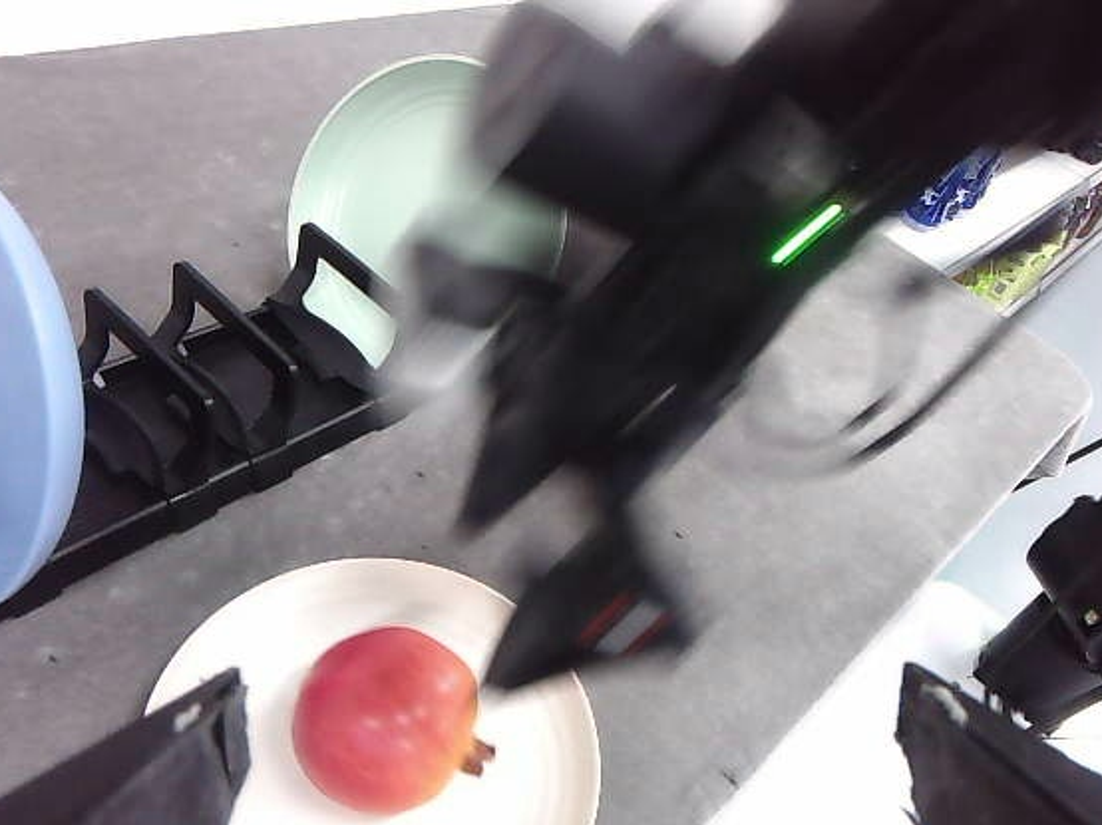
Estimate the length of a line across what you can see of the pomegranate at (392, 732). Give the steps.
True span ≈ 7.8 cm
Endpoints: (347, 638), (425, 799)
Apparent span = √((425 - 347)² + (799 - 638)²) = 179 px
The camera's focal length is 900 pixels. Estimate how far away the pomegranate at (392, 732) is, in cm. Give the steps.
Depth = focal length · true span / apparent span = 900 · 7.8 / 179 = 39.2 cm
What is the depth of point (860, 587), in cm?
59.7
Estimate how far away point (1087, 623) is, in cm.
48.3
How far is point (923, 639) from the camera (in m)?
0.58
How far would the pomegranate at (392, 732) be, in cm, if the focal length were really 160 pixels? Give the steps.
Depth = focal length · true span / apparent span = 160 · 7.8 / 179 = 7.0 cm
